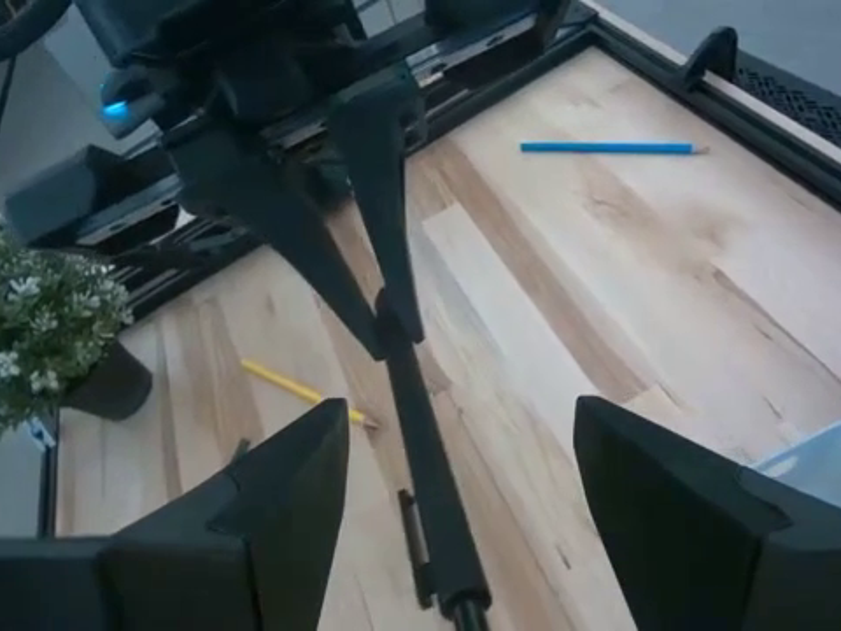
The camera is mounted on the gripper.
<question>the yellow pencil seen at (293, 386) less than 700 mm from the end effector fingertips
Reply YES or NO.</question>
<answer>YES.</answer>
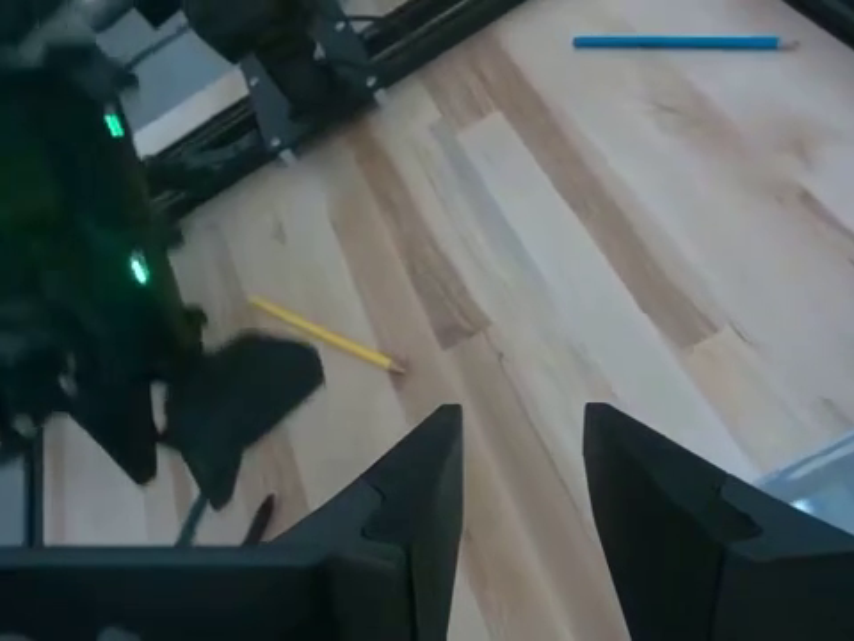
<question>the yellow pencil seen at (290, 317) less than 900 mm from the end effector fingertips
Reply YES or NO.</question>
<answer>YES.</answer>
